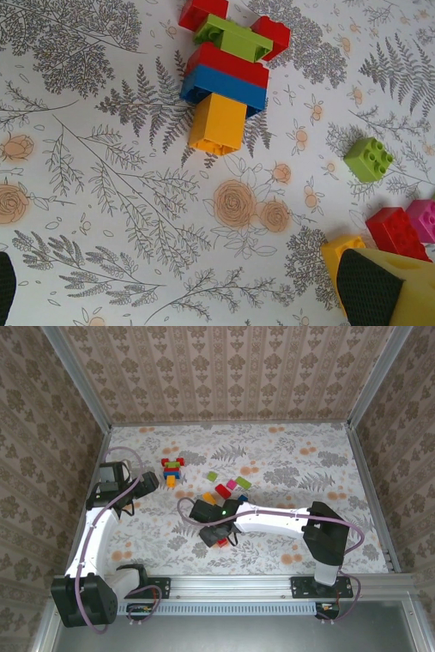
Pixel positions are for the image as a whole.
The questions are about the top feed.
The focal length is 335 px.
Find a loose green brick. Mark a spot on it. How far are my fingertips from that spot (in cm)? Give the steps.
Where the fingertips would meet: at (175, 265), depth: about 9.4 cm
Loose green brick: at (369, 158), depth: about 31.0 cm
Ahead = object depth - fingertip depth = 31.0 - 9.4 = 21.6 cm
Right of the fingertips: about 18.6 cm
Down from the fingertips: about -2.1 cm
Distance = sqrt(ahead^2 + right^2 + down^2) = sqrt(21.6^2 + 18.6^2 + (-2.1)^2) = 28.6 cm
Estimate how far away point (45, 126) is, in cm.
24.5
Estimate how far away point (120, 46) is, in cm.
27.7
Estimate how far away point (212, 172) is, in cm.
28.1
